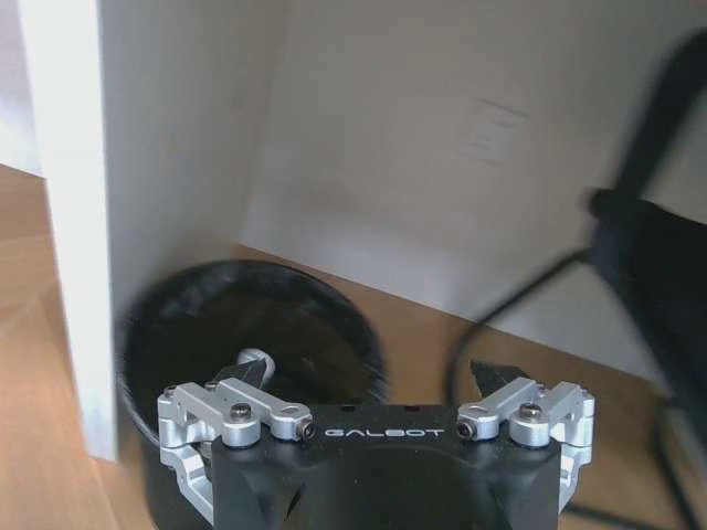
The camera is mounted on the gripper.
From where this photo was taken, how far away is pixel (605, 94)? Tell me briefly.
It's about 64.1 centimetres away.
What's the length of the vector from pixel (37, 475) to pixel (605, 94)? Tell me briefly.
Roughly 91.3 centimetres.
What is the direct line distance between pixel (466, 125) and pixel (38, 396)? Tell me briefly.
I get 73.1 centimetres.
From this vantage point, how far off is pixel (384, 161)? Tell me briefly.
74.6 centimetres, roughly.
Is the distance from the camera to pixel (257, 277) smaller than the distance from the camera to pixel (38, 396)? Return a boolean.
True
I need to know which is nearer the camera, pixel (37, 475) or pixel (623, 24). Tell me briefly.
Pixel (37, 475).
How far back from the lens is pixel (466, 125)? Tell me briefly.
It's 68.9 centimetres away.
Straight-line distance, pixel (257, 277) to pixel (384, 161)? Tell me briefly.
I'd say 40.4 centimetres.
